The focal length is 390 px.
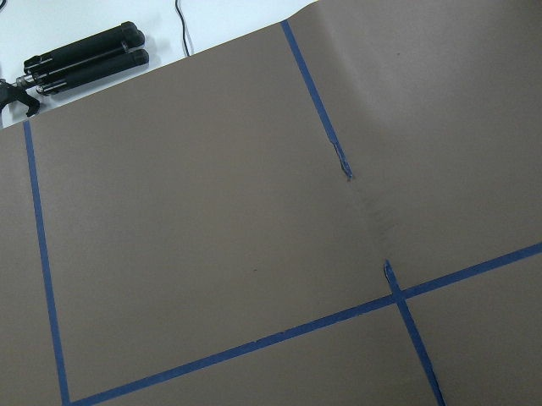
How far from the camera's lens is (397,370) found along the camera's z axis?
1.371 ft

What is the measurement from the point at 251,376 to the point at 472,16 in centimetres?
52.8

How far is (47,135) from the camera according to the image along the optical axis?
566 mm

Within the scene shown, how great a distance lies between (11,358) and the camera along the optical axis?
48.7 cm

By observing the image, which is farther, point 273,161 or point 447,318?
point 273,161

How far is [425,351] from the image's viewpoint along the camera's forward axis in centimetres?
41.8

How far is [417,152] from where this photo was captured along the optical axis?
1.562ft

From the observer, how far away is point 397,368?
418 mm

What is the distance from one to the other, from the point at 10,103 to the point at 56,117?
0.21 metres

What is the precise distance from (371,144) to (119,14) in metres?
0.55

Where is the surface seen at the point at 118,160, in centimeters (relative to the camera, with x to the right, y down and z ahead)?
(-20.9, -6.2, 53.8)

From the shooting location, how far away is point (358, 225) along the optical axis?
1.523 ft

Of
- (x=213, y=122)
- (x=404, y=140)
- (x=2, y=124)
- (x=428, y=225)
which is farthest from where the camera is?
(x=2, y=124)

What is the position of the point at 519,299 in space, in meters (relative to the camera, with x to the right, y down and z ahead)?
(0.263, 0.101, 0.417)

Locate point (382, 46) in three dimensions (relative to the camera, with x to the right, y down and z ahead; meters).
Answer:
(0.147, -0.210, 0.521)

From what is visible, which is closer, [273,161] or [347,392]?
[347,392]

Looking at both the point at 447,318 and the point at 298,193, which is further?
the point at 298,193

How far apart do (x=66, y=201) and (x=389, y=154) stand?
42.9cm

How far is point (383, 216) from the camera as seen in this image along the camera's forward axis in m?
0.46

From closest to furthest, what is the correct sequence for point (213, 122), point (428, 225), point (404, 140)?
point (428, 225) → point (404, 140) → point (213, 122)

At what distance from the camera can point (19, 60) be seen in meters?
0.74

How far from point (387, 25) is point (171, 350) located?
498 millimetres

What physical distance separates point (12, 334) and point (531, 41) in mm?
751
